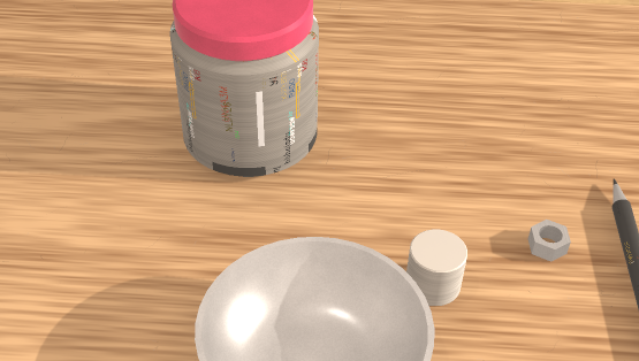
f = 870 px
Where along the depth axis is the cylinder located at column 438, row 265, counting from the camera?
A. 146.0 centimeters B. 42.9 centimeters C. 79.1 centimeters D. 269.2 centimeters
Answer:
B
Need depth of the nut located at column 552, row 233 from the camera.
A. 47.7 centimeters B. 77.9 centimeters
Answer:
A
Estimate the distance from the camera to the bowl located at column 314, row 337.
A. 42.6 centimeters B. 89.8 centimeters
Answer:
A
How far does the jar located at column 246, row 68 lie from the point of view of this shot?
A. 475.4 centimeters B. 99.2 centimeters C. 217.1 centimeters D. 45.3 centimeters
Answer:
D
So how far away from us is the spot at pixel column 213, row 89 in this picture?
A. 24.1 centimeters B. 12.5 centimeters C. 6.5 centimeters D. 46.3 centimeters
Answer:
D
Need depth of the spot at pixel column 223, row 275 from the camera.
A. 140.4 centimeters B. 93.5 centimeters C. 62.3 centimeters D. 41.5 centimeters
Answer:
D
